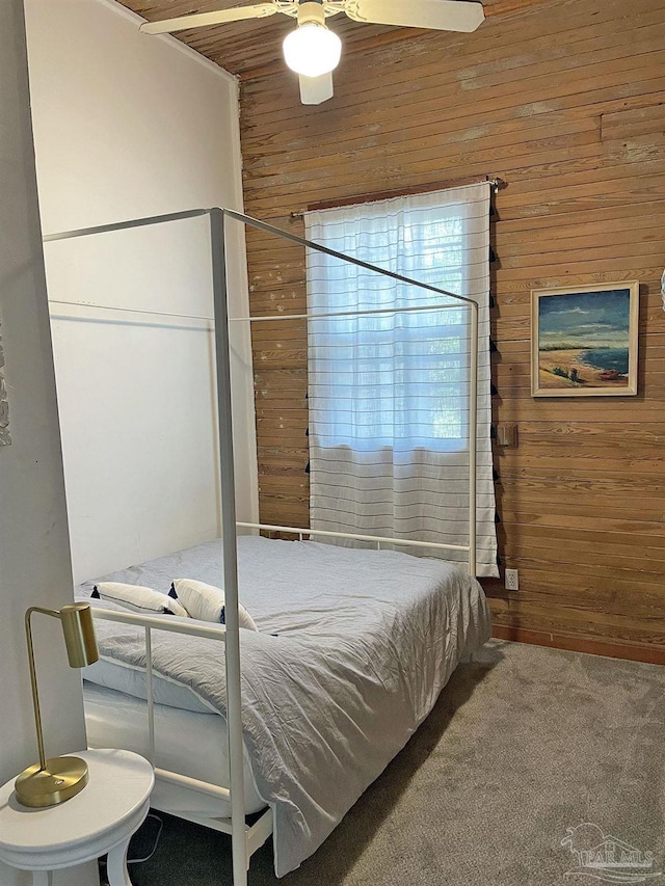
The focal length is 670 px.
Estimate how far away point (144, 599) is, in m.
2.238
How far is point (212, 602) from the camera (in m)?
2.148
